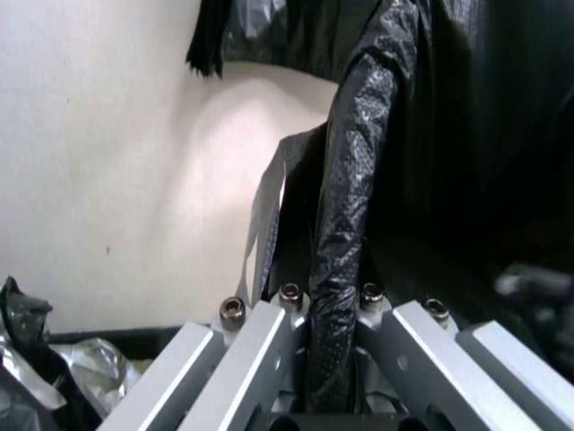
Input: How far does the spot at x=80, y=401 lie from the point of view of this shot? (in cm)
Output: 35.0
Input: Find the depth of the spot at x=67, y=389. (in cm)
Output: 34.1
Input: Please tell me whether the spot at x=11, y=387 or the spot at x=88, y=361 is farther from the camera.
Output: spot at x=88, y=361
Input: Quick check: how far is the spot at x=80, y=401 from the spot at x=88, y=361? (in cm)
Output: 3.5
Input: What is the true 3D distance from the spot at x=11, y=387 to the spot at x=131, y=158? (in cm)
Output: 21.9
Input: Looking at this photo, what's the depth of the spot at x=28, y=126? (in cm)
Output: 33.7
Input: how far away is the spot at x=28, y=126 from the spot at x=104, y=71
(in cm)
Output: 10.3
